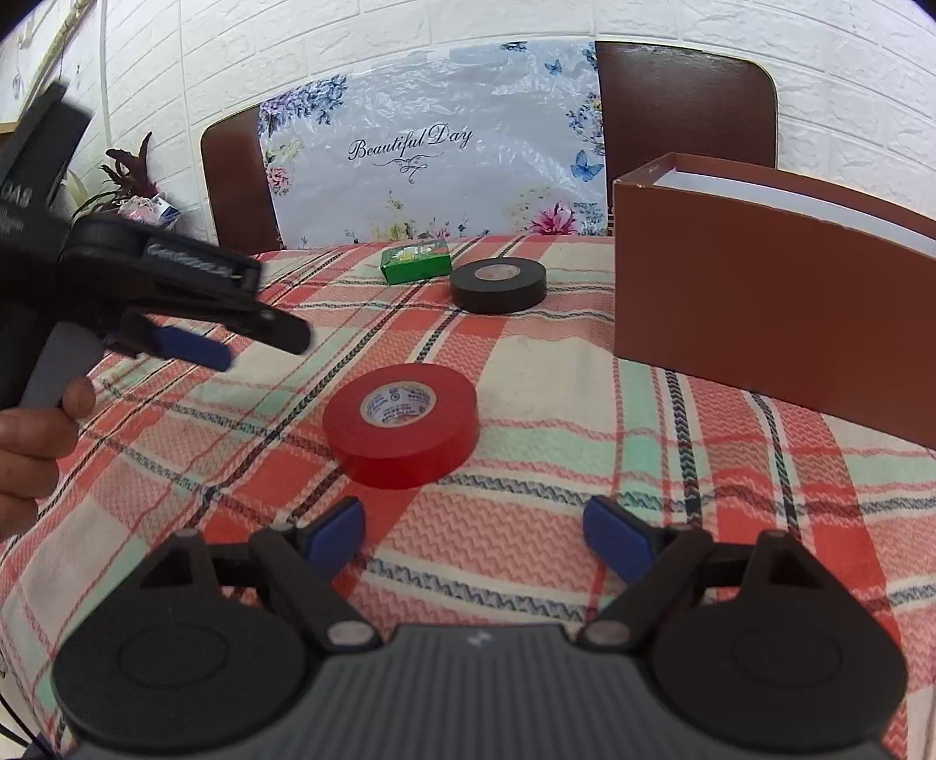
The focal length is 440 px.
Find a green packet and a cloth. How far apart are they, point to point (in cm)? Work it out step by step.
Green packet: at (420, 259), depth: about 36.4 cm
Cloth: at (226, 455), depth: about 19.6 cm
Offset across the image: about 17.1 cm
Depth offset = 36.4 - 19.6 = 16.8 cm
Total distance = sqrt(offset across the image^2 + depth offset^2) = sqrt(17.1^2 + 16.8^2) = 24.0 cm
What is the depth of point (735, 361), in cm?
20.2
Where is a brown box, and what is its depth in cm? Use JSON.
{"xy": [794, 289], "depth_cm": 15.9}
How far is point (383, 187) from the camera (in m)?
0.50
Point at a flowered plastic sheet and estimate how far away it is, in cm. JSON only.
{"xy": [485, 138], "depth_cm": 43.4}
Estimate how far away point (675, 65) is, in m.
0.33
